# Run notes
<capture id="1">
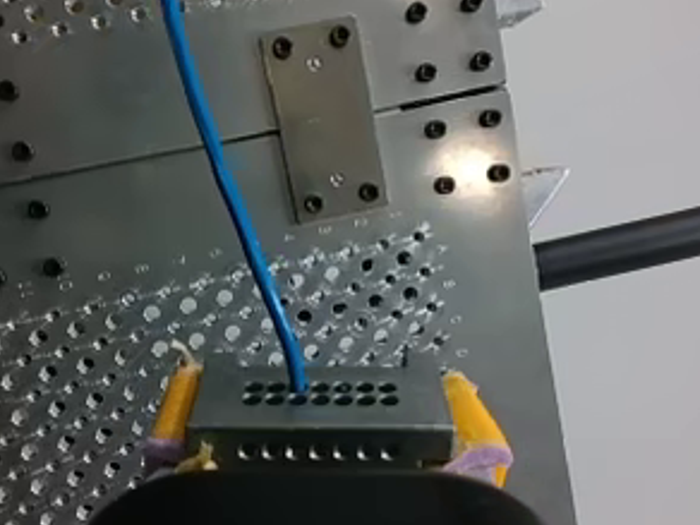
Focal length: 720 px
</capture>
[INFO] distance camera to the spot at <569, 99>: 0.422 m.
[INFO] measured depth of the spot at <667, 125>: 0.431 m.
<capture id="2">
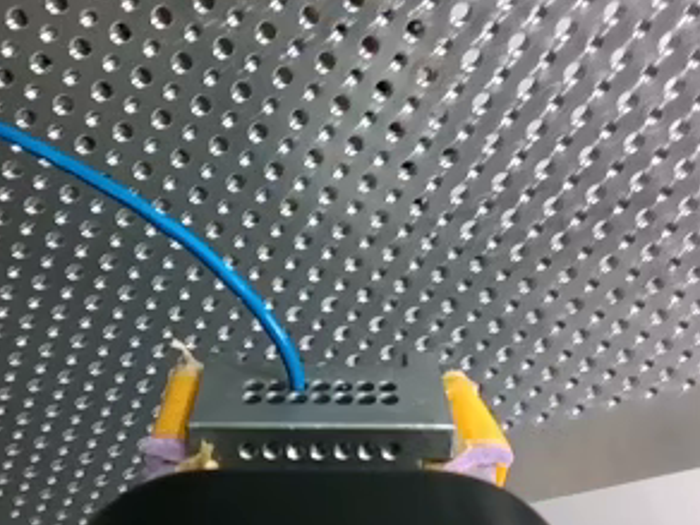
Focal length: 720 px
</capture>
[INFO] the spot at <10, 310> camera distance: 0.371 m.
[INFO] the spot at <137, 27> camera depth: 0.303 m.
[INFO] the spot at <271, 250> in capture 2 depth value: 0.358 m.
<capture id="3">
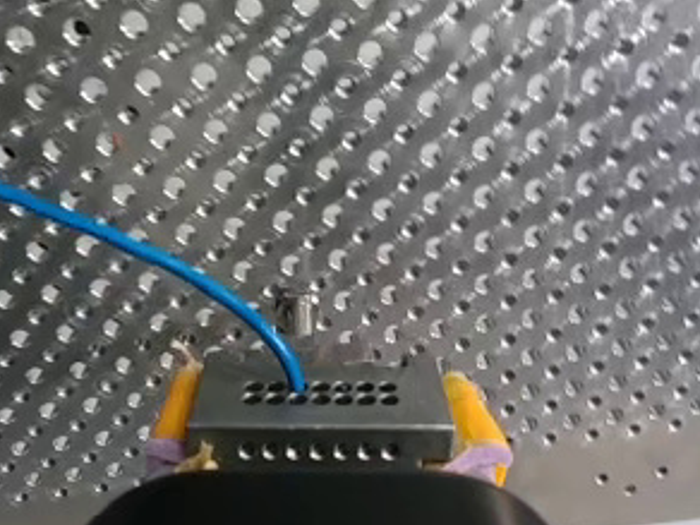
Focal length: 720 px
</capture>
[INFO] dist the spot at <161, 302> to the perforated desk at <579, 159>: 0.177 m.
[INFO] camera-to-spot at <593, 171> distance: 0.286 m.
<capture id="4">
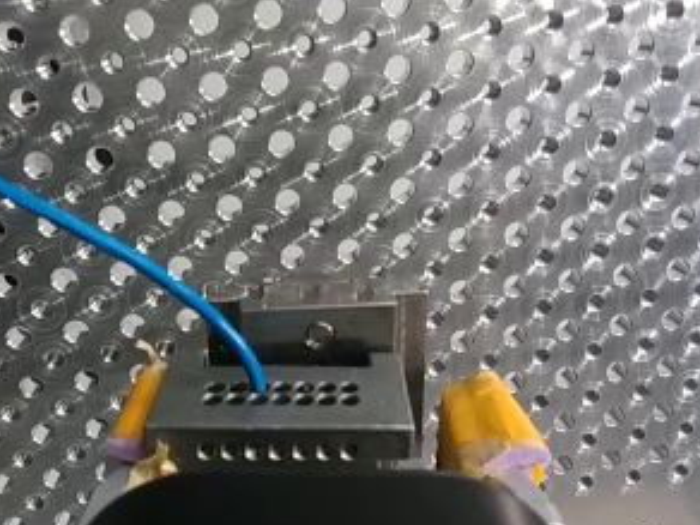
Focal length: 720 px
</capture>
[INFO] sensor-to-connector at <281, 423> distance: 0.114 m.
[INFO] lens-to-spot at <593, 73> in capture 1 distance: 0.421 m.
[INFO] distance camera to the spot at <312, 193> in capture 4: 0.244 m.
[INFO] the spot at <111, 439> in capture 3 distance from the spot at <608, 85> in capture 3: 0.261 m.
